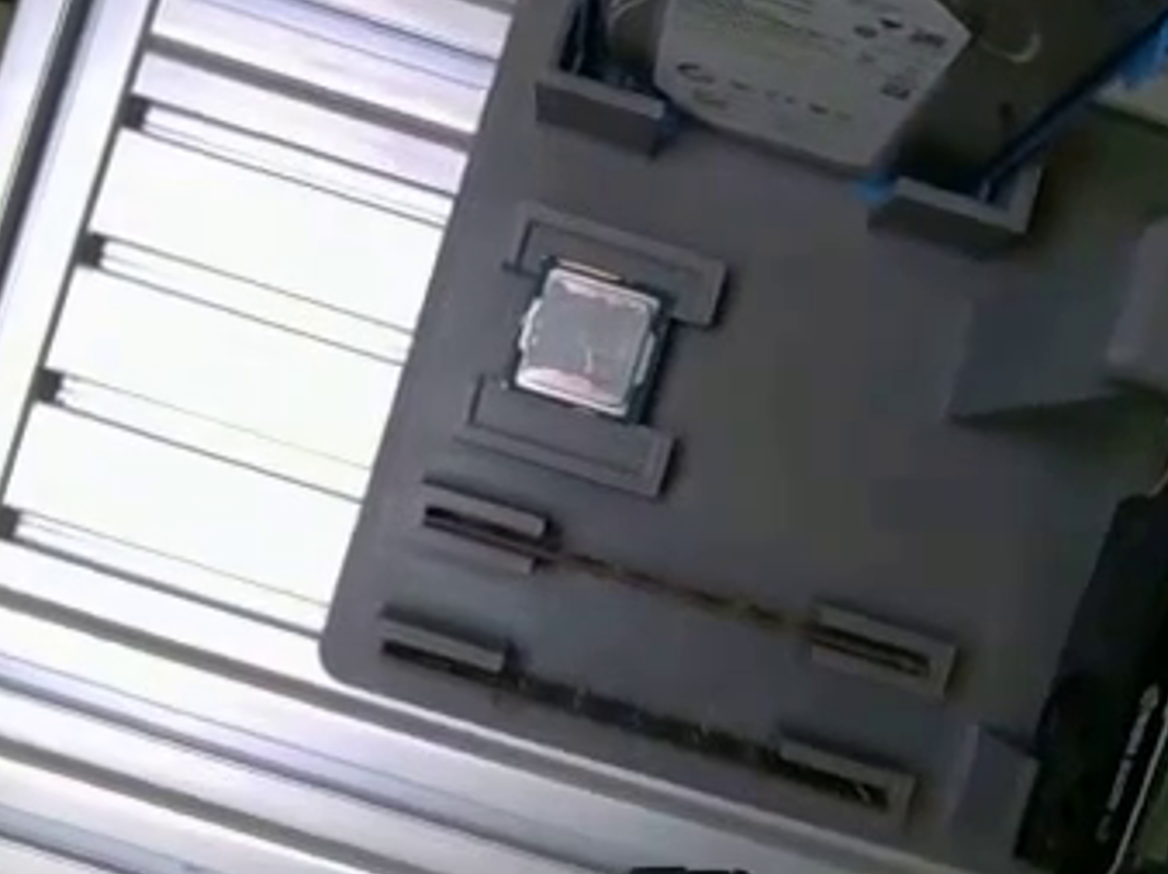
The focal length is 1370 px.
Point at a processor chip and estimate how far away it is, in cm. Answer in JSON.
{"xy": [585, 347], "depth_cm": 35.6}
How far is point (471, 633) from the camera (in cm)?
36.6
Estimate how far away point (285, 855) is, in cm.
37.6
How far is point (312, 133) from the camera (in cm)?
37.2
